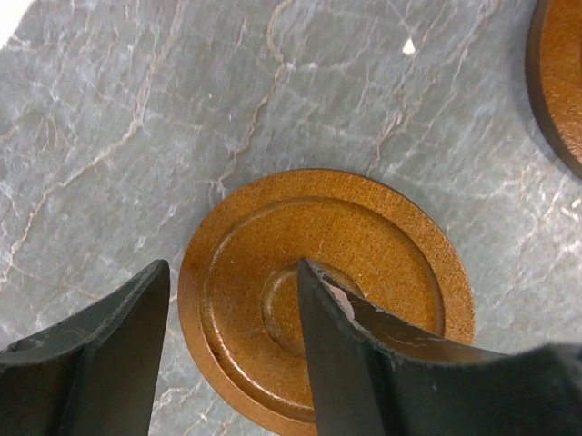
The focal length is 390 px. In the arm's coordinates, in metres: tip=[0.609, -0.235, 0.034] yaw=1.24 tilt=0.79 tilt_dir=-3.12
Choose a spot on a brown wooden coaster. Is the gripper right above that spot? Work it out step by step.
Brown wooden coaster: pixel (323, 215)
Spot straight below the gripper: (238, 263)
Error right in the picture: about 0.033 m
Error up in the picture: about 0.021 m
Picture right, in the arm's axes = (cos(yaw), sin(yaw)) = (cos(1.24), sin(1.24)) = (0.325, 0.946)
Picture up, in the arm's axes = (-sin(yaw), cos(yaw)) = (-0.946, 0.325)
Move = error right * picture right + error up * picture up = 0.033 * (0.325, 0.946) + 0.021 * (-0.946, 0.325) = (-0.009, 0.038) m
Target = tip + move = (0.609, -0.235) + (-0.009, 0.038) = (0.600, -0.197) m
Distance to move = sqrt((-0.009)^2 + 0.038^2) = 0.039 m
Lined up (within 0.02 m)? 0.039 >= 0.02, so no
